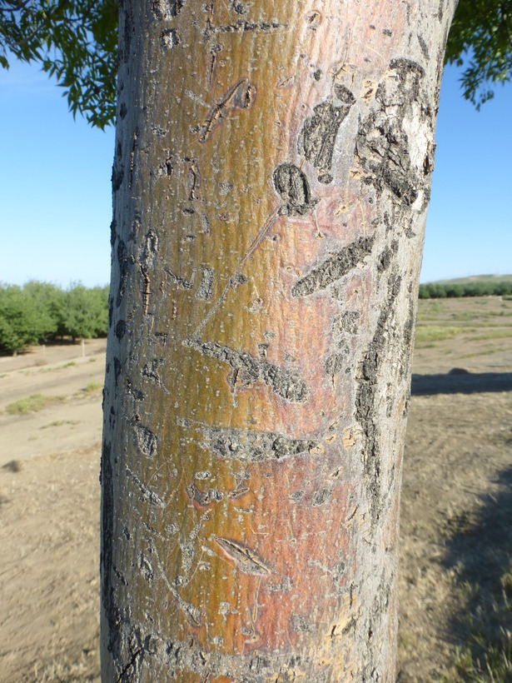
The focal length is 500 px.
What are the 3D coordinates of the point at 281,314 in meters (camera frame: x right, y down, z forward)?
(0.04, -0.04, 0.76)

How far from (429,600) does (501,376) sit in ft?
24.5

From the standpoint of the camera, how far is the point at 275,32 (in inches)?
29.0

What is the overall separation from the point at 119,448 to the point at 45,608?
8.36 ft

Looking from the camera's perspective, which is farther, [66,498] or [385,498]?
[66,498]

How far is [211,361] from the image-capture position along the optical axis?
77 cm

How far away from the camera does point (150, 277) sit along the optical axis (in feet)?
2.68

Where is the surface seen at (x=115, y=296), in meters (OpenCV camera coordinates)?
(-0.26, -0.08, 0.91)

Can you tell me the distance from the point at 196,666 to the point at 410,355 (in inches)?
25.6

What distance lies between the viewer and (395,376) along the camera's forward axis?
2.90 feet

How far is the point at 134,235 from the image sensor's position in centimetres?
84

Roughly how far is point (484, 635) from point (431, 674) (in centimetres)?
38

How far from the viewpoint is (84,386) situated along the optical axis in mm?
13633

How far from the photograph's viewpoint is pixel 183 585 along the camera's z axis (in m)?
0.79

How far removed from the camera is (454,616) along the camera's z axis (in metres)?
2.46

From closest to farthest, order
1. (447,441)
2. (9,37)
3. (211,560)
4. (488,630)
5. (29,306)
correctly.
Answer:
(211,560) → (488,630) → (9,37) → (447,441) → (29,306)

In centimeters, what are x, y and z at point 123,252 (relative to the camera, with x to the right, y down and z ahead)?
(-23, -16, 87)

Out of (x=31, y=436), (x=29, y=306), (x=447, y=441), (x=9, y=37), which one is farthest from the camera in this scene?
(x=29, y=306)

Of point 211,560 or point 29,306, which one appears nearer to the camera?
point 211,560

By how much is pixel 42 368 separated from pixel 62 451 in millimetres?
13316

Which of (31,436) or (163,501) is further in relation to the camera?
(31,436)

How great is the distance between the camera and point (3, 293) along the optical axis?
1022 inches

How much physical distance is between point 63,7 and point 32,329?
22969 millimetres
